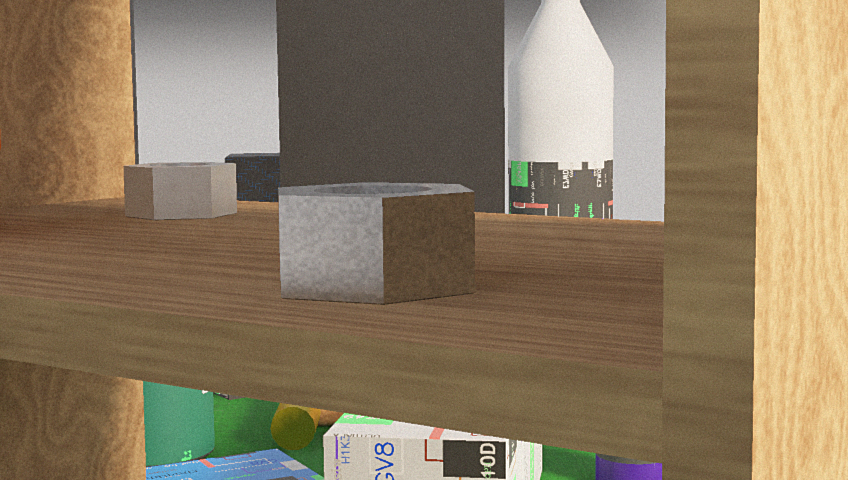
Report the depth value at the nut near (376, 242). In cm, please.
Around 25.1cm

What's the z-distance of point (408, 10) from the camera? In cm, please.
Around 318.0cm

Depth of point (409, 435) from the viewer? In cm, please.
Around 54.4cm

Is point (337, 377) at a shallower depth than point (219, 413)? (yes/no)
Yes

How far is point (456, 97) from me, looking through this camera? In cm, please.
Around 321.1cm

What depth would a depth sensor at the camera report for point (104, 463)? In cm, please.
Around 53.0cm

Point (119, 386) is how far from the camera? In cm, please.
Around 53.4cm

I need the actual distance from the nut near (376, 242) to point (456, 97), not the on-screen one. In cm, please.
Around 298.2cm

